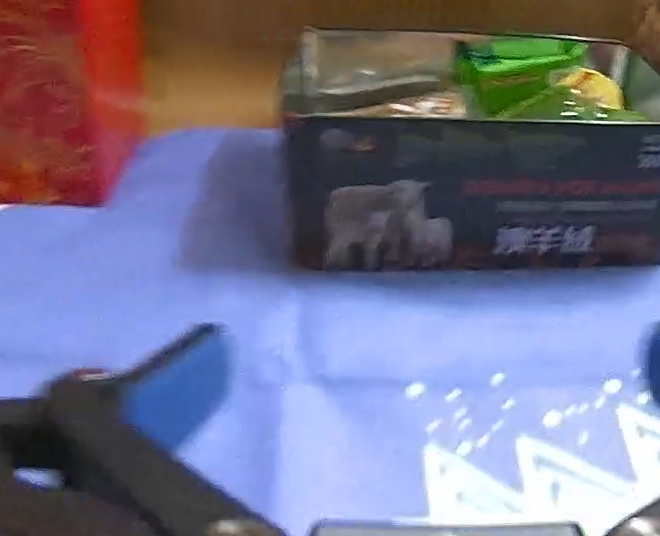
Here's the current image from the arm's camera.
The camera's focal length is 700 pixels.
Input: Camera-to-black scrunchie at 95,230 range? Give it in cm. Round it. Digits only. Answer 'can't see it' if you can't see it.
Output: can't see it
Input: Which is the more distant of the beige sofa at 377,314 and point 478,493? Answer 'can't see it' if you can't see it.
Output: can't see it
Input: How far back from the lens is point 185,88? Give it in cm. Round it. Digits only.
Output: 46
